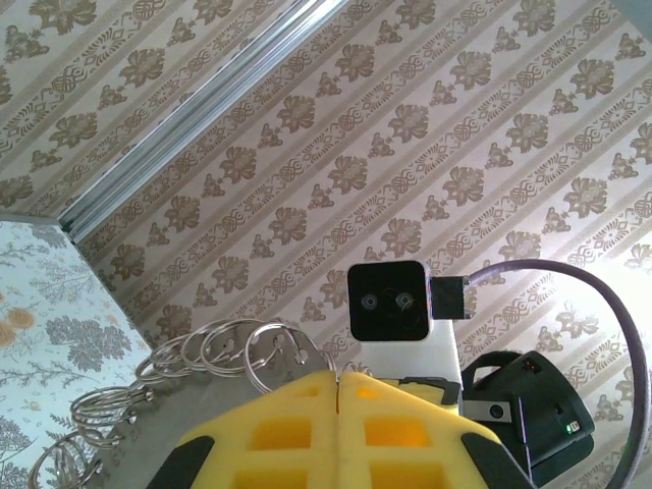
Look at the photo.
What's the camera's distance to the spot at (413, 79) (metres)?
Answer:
Close to 0.673 metres.
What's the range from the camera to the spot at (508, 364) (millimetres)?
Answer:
I'd say 270 millimetres.
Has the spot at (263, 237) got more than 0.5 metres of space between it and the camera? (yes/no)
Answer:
Yes.
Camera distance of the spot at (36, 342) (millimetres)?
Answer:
Roughly 463 millimetres.
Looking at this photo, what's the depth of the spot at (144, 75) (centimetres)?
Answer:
56.9 centimetres from the camera.
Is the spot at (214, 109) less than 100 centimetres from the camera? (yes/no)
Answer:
Yes.
